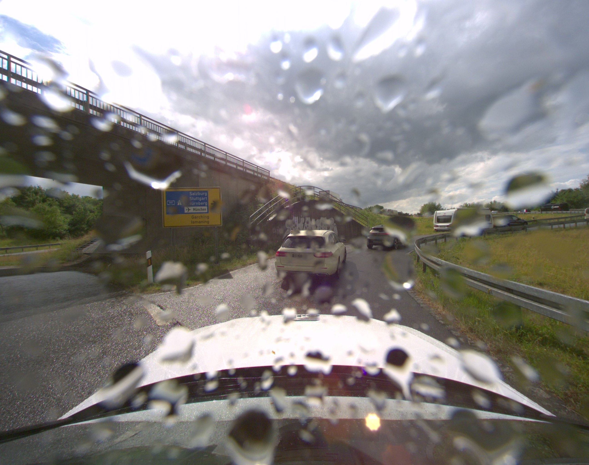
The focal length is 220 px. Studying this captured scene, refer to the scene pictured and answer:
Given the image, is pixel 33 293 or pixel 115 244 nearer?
pixel 33 293

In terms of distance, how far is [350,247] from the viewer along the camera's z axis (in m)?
14.7

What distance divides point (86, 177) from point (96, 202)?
70657mm

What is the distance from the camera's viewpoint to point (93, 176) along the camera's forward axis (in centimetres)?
1435

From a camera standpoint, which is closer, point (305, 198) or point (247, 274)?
point (247, 274)

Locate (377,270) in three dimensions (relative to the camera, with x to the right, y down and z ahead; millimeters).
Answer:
(2778, 1376, 7753)

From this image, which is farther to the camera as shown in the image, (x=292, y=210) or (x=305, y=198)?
(x=305, y=198)

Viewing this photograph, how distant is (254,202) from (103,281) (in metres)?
10.8

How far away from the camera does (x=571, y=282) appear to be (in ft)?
18.5

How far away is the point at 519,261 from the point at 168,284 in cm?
1237

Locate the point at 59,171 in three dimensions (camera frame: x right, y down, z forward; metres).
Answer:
(-14.38, -3.53, 13.27)

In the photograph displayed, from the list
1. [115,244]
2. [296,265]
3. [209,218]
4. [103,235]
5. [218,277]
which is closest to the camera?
[296,265]

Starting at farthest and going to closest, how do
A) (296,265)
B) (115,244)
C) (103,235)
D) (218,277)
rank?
1. (103,235)
2. (115,244)
3. (218,277)
4. (296,265)

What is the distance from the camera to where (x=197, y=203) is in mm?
10004

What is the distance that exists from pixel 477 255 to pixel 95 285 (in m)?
15.4

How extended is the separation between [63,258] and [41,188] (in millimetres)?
74763

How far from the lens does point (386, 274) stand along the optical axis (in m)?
7.01

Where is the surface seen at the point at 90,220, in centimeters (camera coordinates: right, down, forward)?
(-4731, -231, 5001)

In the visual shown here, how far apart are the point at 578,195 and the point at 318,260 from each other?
311ft

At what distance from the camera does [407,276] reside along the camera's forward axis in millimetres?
6493

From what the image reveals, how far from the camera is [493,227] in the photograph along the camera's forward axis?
22.5 meters

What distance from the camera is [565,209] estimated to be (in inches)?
2309

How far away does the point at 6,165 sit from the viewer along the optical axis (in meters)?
11.8
